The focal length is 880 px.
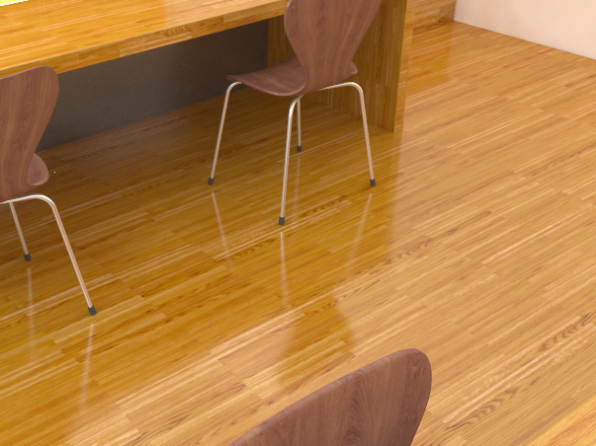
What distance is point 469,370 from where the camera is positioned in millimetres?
2144

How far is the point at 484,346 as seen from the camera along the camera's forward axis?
7.32ft

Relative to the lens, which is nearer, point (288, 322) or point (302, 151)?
point (288, 322)

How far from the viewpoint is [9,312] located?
2287 millimetres

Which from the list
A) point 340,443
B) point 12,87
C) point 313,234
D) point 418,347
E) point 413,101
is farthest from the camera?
point 413,101

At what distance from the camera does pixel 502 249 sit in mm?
2651

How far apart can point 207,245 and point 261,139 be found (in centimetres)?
79

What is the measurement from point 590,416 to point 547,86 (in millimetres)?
2910

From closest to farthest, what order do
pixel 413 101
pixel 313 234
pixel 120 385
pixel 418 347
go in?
pixel 120 385 → pixel 418 347 → pixel 313 234 → pixel 413 101

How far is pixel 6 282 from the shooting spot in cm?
241

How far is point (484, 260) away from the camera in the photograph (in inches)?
102

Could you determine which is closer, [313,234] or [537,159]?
[313,234]

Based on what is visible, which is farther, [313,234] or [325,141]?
[325,141]

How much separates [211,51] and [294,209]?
103 centimetres

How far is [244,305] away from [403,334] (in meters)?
0.43

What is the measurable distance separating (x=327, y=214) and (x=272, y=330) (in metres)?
0.65

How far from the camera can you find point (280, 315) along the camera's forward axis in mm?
2319

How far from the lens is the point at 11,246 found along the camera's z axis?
2.58m

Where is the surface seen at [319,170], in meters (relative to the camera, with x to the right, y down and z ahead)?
(0.07, -0.18, 3.09)

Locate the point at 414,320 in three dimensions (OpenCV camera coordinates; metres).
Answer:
(0.30, 0.26, 2.32)

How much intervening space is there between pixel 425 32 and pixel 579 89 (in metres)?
0.93

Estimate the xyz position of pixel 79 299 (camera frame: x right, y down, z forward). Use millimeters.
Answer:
(-597, 208, 2350)

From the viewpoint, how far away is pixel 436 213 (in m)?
2.83
